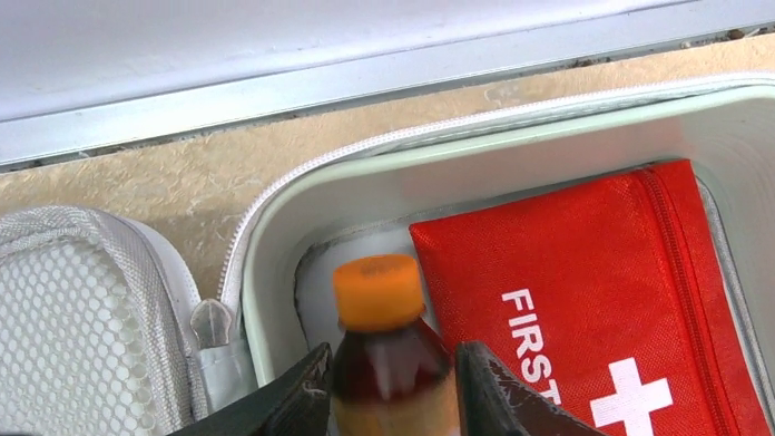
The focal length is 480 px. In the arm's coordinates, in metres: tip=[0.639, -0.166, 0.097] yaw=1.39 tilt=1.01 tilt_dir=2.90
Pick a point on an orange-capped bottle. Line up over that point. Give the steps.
Orange-capped bottle: at (393, 376)
Going straight down, the gripper lands at: (403, 353)
Offset right in the image ≈ -0.003 m
Offset up in the image ≈ -0.007 m
Image right, in the arm's axes = (cos(yaw), sin(yaw)) = (cos(1.39), sin(1.39)) = (0.180, 0.984)
Image up, in the arm's axes = (-sin(yaw), cos(yaw)) = (-0.984, 0.180)
Move = offset right × image right + offset up × image up = -0.003 × (0.180, 0.984) + (-0.007) × (-0.984, 0.180) = (0.006, -0.004) m
Goal = tip + move = (0.639, -0.166) + (0.006, -0.004) = (0.645, -0.170) m
Length of the move = √(0.006² + (-0.004)²) = 0.007 m
Lined up before the move (within 0.02 m)? 0.007 < 0.02, so yes
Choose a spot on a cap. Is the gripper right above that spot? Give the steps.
Cap: at (378, 283)
Going straight down, the gripper lands at: (403, 353)
Offset right in the image ≈ -0.008 m
Offset up in the image ≈ 0.022 m
Image right, in the arm's axes = (cos(yaw), sin(yaw)) = (cos(1.39), sin(1.39)) = (0.180, 0.984)
Image up, in the arm's axes = (-sin(yaw), cos(yaw)) = (-0.984, 0.180)
Move = offset right × image right + offset up × image up = -0.008 × (0.180, 0.984) + 0.022 × (-0.984, 0.180) = (-0.023, -0.004) m
Goal = tip + move = (0.639, -0.166) + (-0.023, -0.004) = (0.616, -0.170) m
Length of the move = √((-0.023)² + (-0.004)²) = 0.023 m
Lined up (within 0.02 m)? 0.023 ≥ 0.02, so no
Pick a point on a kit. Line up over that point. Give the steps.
Kit: at (72, 284)
Going straight down, the gripper lands at: (403, 353)
Offset right in the image ≈ -0.090 m
Offset up in the image ≈ 0.018 m
Image right, in the arm's axes = (cos(yaw), sin(yaw)) = (cos(1.39), sin(1.39)) = (0.180, 0.984)
Image up, in the arm's axes = (-sin(yaw), cos(yaw)) = (-0.984, 0.180)
Move = offset right × image right + offset up × image up = -0.090 × (0.180, 0.984) + 0.018 × (-0.984, 0.180) = (-0.034, -0.085) m
Goal = tip + move = (0.639, -0.166) + (-0.034, -0.085) = (0.605, -0.251) m
Length of the move = √((-0.034)² + (-0.085)²) = 0.092 m
Lined up before the move (within 0.02 m)? 0.092 ≥ 0.02, so no
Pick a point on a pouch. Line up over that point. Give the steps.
Pouch: at (574, 279)
Going straight down, the gripper lands at: (403, 353)
Offset right in the image ≈ 0.074 m
Offset up in the image ≈ 0.032 m
Image right, in the arm's axes = (cos(yaw), sin(yaw)) = (cos(1.39), sin(1.39)) = (0.180, 0.984)
Image up, in the arm's axes = (-sin(yaw), cos(yaw)) = (-0.984, 0.180)
Move = offset right × image right + offset up × image up = 0.074 × (0.180, 0.984) + 0.032 × (-0.984, 0.180) = (-0.018, 0.079) m
Goal = tip + move = (0.639, -0.166) + (-0.018, 0.079) = (0.621, -0.087) m
Length of the move = √((-0.018)² + 0.079²) = 0.081 m
Lined up before the move (within 0.02 m)? 0.081 ≥ 0.02, so no
